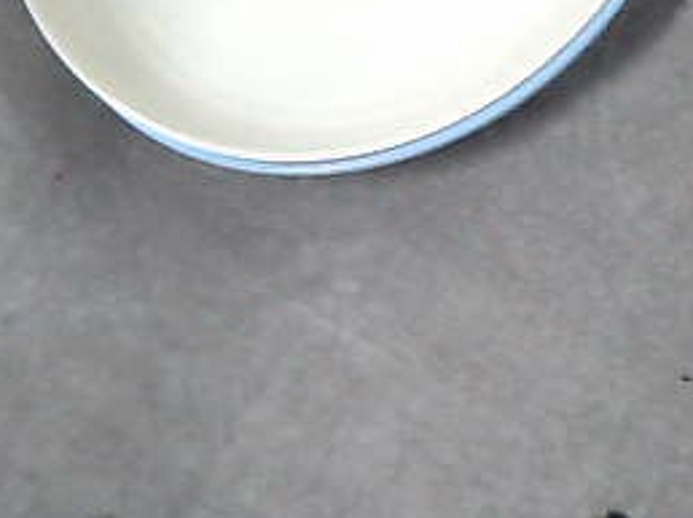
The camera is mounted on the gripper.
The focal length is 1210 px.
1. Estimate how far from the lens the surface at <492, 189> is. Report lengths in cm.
Around 33.3 cm.
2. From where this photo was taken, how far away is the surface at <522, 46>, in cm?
It's 32.6 cm away.
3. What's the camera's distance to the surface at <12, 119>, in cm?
About 39.2 cm.
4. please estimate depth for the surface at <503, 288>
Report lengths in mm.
Estimated at 324 mm.
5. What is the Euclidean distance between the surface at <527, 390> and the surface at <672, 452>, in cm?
Best guess: 3.9 cm.
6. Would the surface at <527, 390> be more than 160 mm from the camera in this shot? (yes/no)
yes
